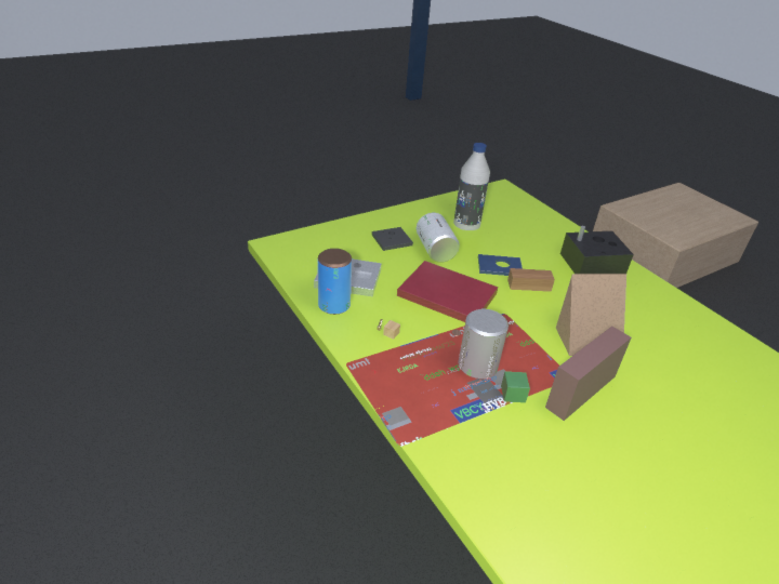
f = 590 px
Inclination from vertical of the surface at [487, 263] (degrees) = 90°
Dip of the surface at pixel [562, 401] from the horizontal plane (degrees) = 90°
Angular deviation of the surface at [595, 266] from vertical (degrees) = 0°
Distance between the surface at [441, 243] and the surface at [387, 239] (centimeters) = 15 cm
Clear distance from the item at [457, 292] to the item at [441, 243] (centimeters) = 2 cm
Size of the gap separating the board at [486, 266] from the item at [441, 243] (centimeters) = 5 cm
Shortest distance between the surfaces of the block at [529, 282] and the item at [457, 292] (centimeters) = 4 cm
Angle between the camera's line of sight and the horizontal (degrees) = 37°
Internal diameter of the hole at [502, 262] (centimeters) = 3 cm
